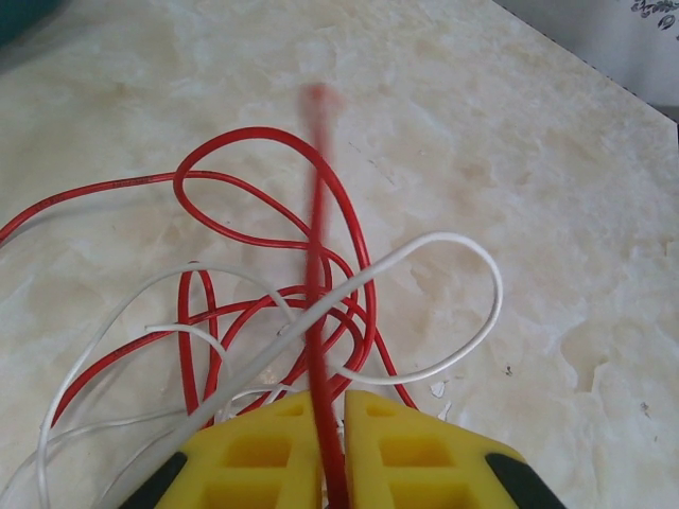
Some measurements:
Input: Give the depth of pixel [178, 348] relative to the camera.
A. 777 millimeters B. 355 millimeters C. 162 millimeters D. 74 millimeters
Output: C.
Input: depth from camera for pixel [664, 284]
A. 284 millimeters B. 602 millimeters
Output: A.
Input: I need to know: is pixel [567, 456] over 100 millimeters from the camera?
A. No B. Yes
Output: B.
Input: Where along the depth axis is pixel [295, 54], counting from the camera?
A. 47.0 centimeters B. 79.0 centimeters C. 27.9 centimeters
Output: C.
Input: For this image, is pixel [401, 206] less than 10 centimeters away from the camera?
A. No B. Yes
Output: A.
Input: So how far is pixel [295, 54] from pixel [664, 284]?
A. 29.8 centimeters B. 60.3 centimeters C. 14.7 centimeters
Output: A.
